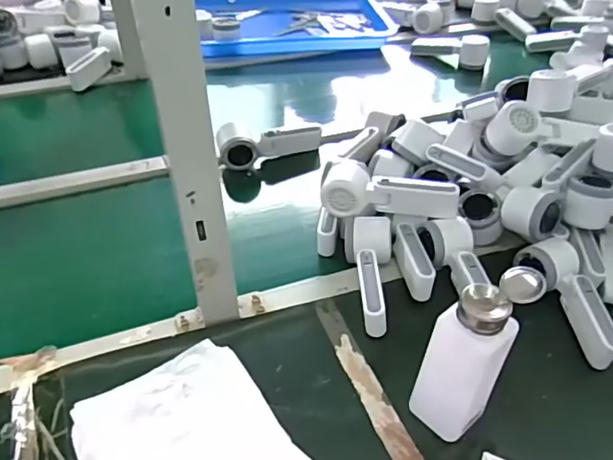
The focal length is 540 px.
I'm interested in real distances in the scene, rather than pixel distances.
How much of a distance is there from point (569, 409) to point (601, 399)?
0.036 metres

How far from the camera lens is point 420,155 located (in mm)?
760

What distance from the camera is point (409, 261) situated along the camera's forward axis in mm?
628

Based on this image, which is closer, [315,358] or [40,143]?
[315,358]

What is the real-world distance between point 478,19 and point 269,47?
1.720 feet

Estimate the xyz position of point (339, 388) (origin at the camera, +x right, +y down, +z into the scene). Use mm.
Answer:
(34, 163, 541)

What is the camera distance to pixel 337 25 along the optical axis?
1282mm

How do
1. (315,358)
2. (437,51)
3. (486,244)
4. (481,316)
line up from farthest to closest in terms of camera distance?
(437,51) → (486,244) → (315,358) → (481,316)

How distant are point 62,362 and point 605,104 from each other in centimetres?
76.0

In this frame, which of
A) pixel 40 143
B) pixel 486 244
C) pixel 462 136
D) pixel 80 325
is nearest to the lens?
pixel 80 325

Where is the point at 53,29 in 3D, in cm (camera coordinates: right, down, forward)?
(-49.6, -39.1, 113.2)

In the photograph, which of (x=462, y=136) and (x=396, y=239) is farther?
(x=462, y=136)

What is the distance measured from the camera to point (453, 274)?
645 mm

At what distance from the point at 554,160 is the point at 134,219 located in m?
0.566

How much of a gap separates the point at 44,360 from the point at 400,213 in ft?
1.444

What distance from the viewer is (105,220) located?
0.751 metres

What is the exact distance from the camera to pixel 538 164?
711 mm

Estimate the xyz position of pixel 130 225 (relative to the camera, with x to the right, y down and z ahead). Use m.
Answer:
(-0.236, -0.004, 0.744)

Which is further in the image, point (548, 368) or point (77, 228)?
point (77, 228)

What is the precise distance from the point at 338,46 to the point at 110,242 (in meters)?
0.737

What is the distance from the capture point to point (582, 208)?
66.3cm

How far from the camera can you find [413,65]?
4.158ft

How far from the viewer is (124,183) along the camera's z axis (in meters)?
0.798
